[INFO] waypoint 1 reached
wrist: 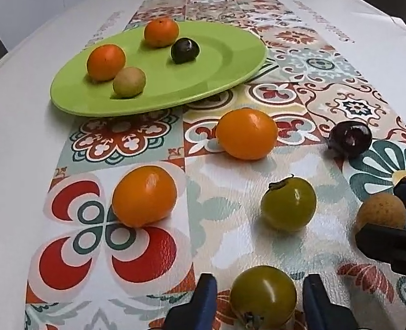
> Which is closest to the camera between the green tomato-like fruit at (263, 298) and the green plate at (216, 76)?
The green tomato-like fruit is closer.
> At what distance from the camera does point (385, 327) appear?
It's roughly 100 millimetres from the lens.
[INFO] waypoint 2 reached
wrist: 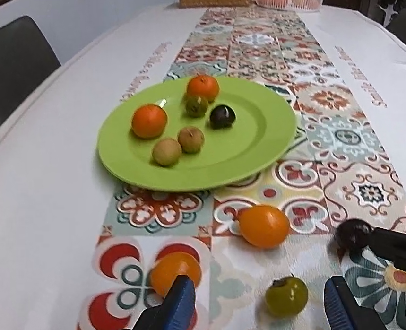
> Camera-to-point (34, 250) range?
Depth: 233 millimetres.
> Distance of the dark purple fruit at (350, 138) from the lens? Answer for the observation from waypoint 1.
Maybe 169 millimetres.
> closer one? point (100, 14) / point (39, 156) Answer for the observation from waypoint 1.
Closer: point (39, 156)
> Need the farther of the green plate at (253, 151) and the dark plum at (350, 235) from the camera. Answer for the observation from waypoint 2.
Probably the green plate.
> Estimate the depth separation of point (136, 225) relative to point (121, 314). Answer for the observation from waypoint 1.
24 millimetres more distance.
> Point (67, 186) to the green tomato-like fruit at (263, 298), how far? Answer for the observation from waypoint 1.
Just about 149 millimetres.
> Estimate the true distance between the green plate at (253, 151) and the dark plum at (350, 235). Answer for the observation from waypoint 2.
Just about 124 millimetres.
